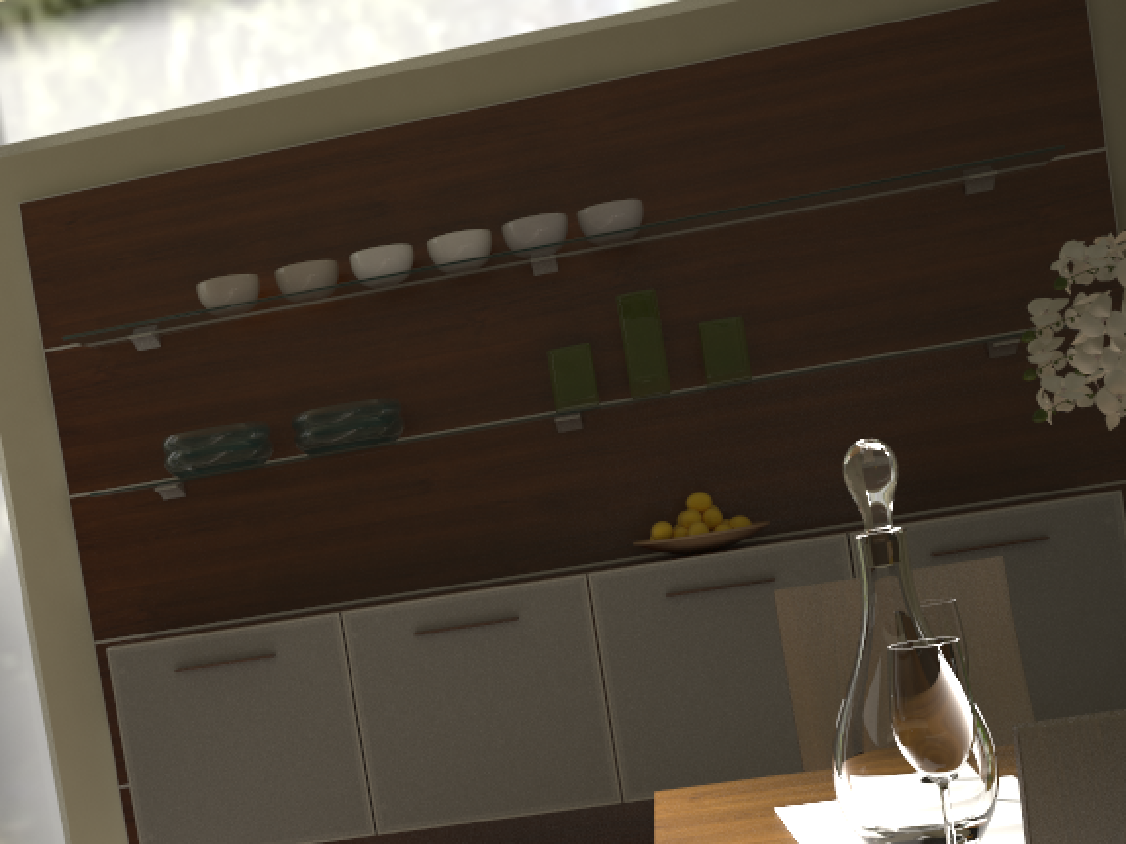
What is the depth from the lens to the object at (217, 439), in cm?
451.4
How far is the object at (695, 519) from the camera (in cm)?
429.7
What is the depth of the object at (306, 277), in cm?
447.5
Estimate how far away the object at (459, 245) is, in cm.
439.3
